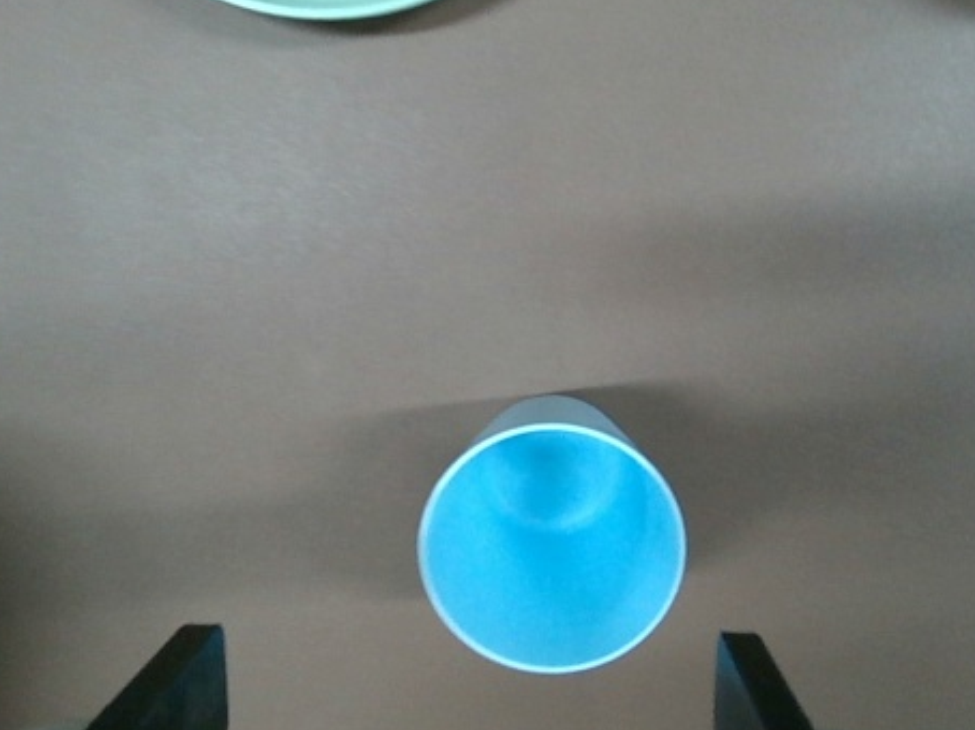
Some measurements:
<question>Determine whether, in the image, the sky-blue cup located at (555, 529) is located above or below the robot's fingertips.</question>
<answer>above</answer>
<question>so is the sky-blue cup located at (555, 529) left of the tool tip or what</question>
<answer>no</answer>
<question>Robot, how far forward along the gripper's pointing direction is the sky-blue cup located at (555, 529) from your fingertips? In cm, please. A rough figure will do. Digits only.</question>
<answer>16</answer>
